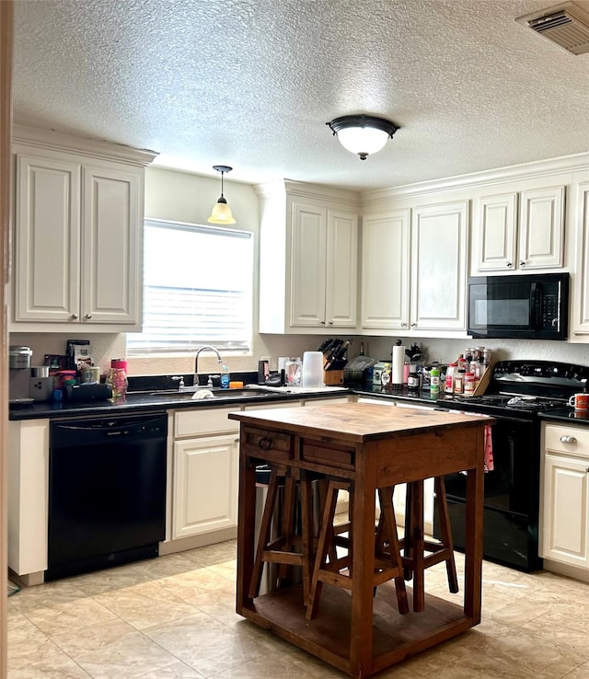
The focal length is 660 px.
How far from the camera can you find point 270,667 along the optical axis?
2.57 metres

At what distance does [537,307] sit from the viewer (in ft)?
13.1

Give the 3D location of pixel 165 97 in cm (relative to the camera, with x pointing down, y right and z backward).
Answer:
(-110, -59, -297)

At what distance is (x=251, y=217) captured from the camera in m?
4.96

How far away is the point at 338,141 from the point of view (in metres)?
3.66

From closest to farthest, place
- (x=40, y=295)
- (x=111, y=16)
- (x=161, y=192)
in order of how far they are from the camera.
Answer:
(x=111, y=16) → (x=40, y=295) → (x=161, y=192)

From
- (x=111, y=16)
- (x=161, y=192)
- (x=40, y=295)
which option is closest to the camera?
(x=111, y=16)

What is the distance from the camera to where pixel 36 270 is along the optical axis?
11.7 feet

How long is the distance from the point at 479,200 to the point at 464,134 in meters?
0.97

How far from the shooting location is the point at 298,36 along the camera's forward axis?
2.34m

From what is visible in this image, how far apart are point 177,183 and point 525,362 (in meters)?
2.66

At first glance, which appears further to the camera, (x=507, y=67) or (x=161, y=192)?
(x=161, y=192)

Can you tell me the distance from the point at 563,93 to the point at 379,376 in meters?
2.73

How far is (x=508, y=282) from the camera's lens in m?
4.18

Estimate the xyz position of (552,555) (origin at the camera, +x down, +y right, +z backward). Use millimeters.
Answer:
(1184, 1416, -3600)

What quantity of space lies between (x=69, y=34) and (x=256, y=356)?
3.00 m

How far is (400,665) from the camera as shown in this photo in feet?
8.54

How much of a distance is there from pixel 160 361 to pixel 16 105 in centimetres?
189

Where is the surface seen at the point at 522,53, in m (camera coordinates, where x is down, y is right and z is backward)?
(-1.06, 0.85, -2.44)

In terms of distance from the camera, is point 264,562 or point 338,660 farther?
point 264,562

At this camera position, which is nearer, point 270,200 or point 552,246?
point 552,246

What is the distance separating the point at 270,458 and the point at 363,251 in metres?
2.77

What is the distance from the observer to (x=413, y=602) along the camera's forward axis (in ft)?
9.49
